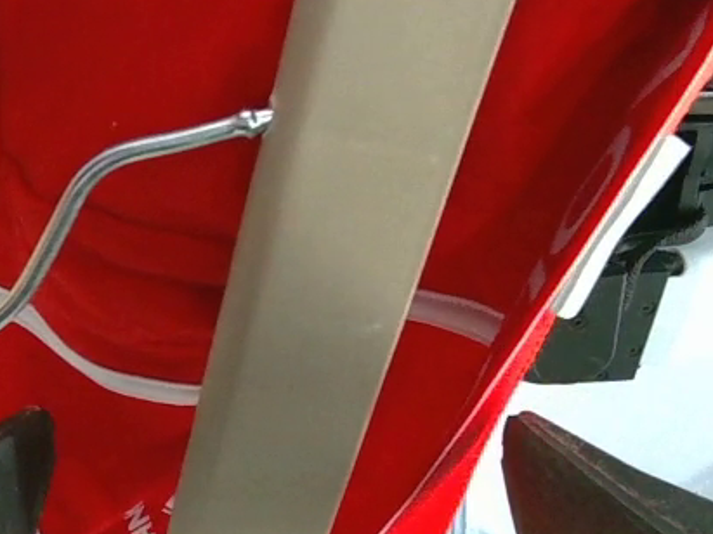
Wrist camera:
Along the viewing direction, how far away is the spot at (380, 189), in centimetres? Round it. 10 cm
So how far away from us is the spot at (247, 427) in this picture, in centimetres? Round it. 11 cm
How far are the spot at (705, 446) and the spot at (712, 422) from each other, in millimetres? 28 mm
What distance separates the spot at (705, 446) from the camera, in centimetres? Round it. 79 cm
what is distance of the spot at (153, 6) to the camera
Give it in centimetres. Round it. 11 cm
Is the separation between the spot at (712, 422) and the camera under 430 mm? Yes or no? no
